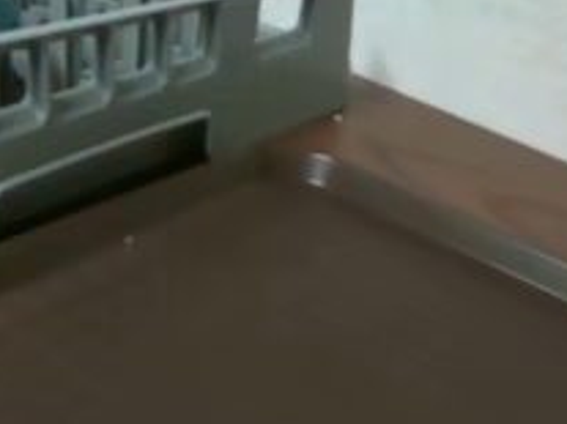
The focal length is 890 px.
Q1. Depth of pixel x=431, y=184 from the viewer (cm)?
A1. Maybe 56.8 cm.

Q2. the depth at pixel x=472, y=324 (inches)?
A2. About 16.9 in from the camera.

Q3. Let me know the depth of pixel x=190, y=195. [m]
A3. Approximately 0.501 m.

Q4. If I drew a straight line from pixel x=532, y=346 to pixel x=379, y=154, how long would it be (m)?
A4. approx 0.212 m

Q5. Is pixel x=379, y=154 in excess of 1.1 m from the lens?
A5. nope

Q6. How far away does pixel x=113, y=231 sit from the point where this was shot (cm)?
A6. Pixel x=113, y=231 sits about 46.1 cm away.

